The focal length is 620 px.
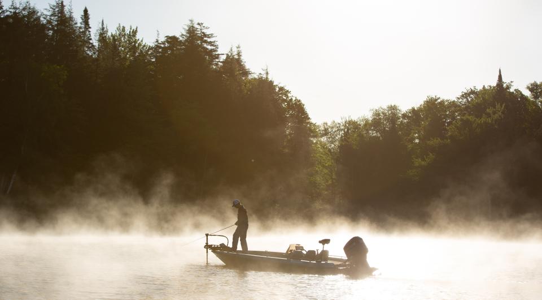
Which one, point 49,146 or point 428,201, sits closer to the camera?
point 49,146

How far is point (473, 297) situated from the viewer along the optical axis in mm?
20984

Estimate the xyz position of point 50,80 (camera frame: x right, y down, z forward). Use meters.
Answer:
(-20.09, -6.35, 56.88)

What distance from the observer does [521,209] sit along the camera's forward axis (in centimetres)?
6856

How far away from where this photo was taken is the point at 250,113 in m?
71.9

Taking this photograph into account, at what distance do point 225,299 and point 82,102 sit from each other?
4791 centimetres

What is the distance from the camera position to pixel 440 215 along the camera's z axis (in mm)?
74625

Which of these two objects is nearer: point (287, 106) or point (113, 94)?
point (113, 94)

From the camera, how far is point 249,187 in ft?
234

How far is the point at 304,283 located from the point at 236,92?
5022 centimetres

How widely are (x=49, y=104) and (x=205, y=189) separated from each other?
772 inches

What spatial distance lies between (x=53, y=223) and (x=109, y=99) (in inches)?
626

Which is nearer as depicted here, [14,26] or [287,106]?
[14,26]

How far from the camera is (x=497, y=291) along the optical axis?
888 inches

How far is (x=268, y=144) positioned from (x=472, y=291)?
50.9 m

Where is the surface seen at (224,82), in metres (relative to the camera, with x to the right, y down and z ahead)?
(-5.35, -7.78, 72.62)

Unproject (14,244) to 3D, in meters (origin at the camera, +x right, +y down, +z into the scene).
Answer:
(-14.85, 5.47, 36.12)

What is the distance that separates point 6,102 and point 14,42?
601cm

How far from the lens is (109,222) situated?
5522 centimetres

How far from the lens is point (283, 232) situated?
66438mm

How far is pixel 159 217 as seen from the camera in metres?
60.7
